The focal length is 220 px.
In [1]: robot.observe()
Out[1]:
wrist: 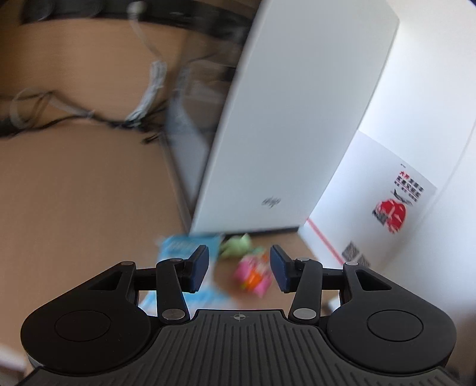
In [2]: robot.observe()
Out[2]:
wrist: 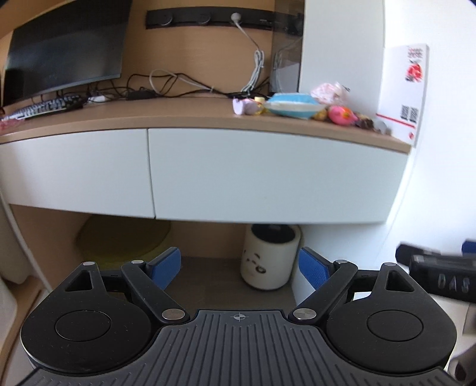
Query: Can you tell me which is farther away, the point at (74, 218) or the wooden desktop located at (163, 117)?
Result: The point at (74, 218), I'd say.
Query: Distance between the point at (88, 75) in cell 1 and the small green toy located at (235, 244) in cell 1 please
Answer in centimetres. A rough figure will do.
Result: That's roughly 53 cm.
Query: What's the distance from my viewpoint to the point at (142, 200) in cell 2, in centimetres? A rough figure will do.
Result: Depth: 35 cm.
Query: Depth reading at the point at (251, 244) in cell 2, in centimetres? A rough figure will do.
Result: Close to 89 cm.
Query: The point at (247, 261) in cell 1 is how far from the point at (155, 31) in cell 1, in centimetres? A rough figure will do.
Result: Roughly 56 cm in a straight line.
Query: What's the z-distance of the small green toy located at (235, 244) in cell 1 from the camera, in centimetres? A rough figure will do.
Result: Looks like 31 cm.
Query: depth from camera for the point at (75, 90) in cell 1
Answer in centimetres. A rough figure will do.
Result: Maybe 40 cm.
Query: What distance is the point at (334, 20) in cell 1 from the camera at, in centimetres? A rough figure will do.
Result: It's 18 cm away.
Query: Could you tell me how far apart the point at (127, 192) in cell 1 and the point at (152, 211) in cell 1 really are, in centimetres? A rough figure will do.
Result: Approximately 6 cm.
